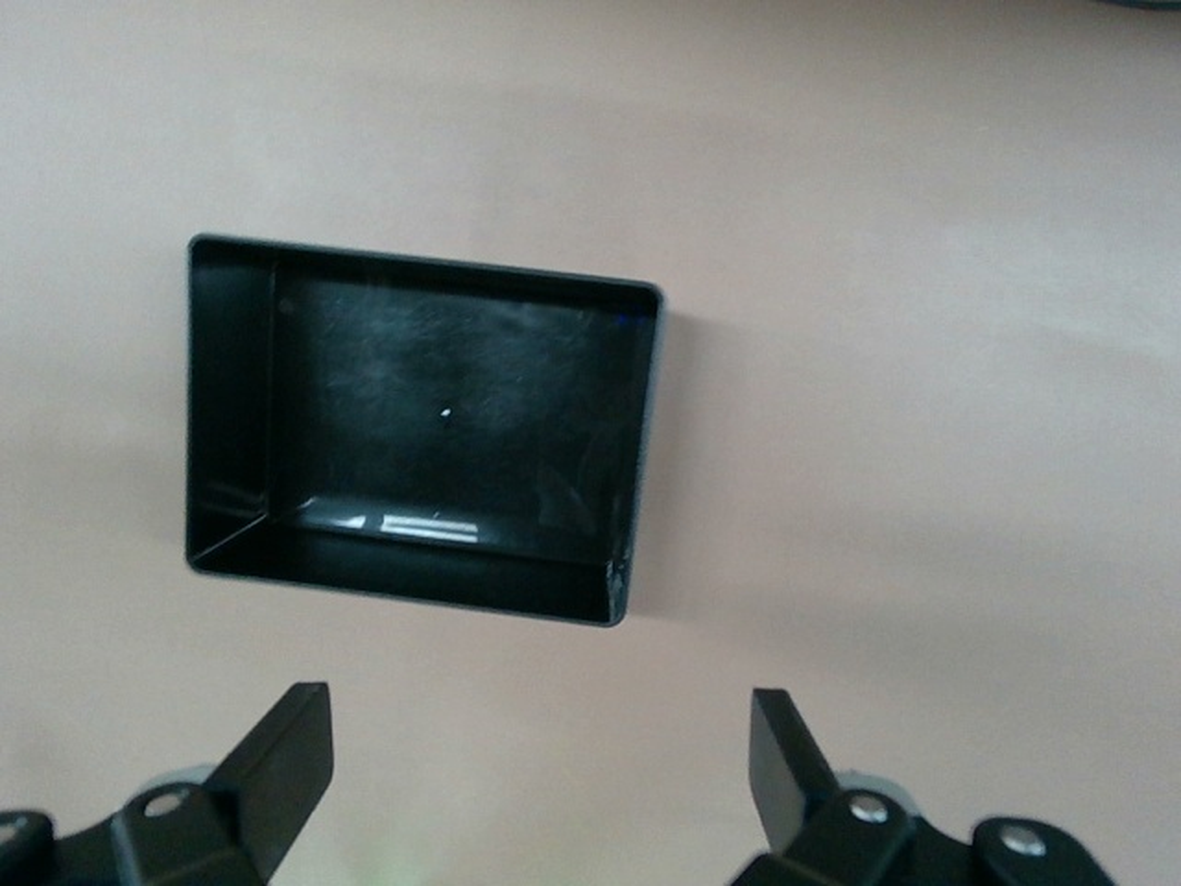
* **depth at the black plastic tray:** 593 millimetres.
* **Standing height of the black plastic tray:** 76 millimetres.
